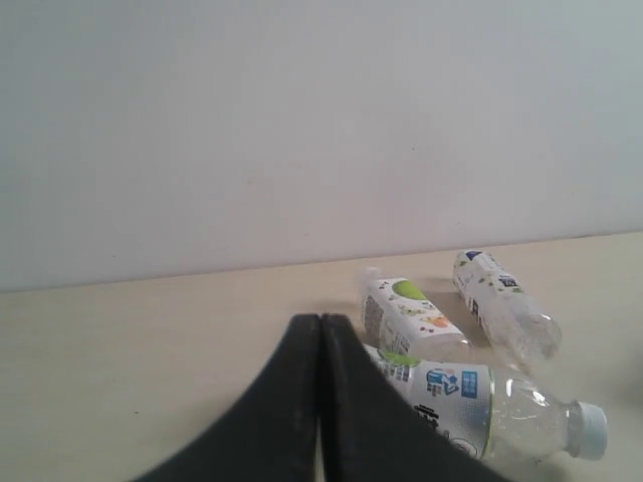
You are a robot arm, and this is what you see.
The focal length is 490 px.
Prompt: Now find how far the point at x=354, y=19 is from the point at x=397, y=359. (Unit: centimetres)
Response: 40.5 centimetres.

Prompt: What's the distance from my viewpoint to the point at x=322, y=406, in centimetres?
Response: 10.0 centimetres.

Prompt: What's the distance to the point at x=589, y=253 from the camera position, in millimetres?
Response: 795 millimetres.

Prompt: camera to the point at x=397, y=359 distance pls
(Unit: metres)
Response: 0.403 metres.

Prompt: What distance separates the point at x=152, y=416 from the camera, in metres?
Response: 0.425 metres.

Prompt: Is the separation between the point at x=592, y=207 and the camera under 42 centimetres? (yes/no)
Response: No.

